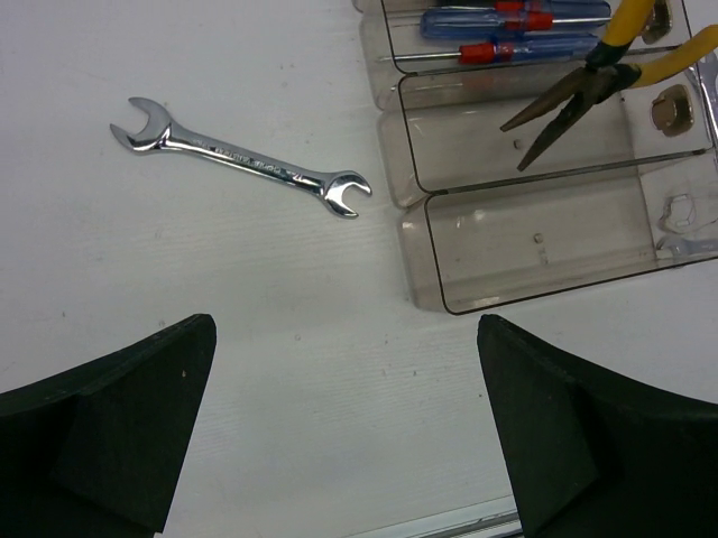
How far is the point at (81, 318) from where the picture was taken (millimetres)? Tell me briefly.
The distance from the camera to the point at (81, 318) is 286 mm.
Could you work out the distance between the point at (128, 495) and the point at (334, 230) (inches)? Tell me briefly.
Going straight from the point at (128, 495) to the point at (334, 230) covers 9.5 in.
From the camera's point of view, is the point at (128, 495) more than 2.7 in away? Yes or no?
yes
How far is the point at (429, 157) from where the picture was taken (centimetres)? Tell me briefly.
From the viewpoint of this photo, the point at (429, 157) is 33.8 cm away.
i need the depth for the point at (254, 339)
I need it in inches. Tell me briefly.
The depth of the point at (254, 339) is 12.0 in.
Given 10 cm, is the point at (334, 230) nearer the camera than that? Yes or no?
no
